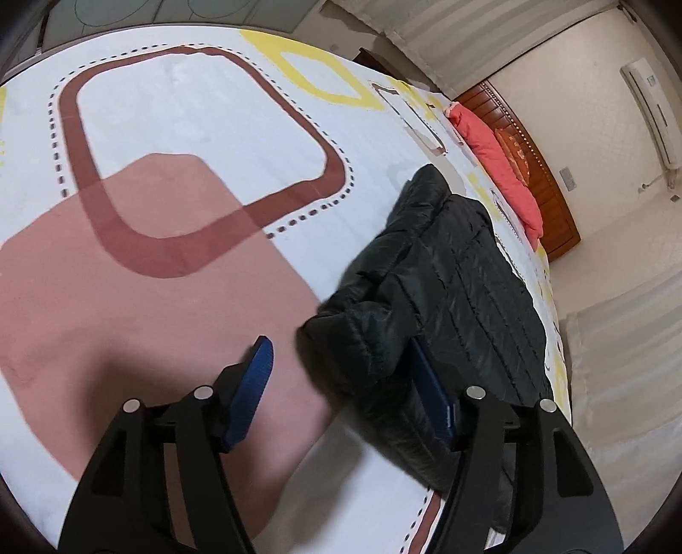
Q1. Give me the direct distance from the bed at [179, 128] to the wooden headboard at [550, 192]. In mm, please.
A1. 2056

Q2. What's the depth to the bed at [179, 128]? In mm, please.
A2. 131

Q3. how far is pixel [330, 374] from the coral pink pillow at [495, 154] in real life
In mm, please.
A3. 1432

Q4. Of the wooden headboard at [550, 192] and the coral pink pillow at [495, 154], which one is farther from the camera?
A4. wooden headboard

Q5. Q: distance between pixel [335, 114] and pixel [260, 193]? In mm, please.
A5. 181

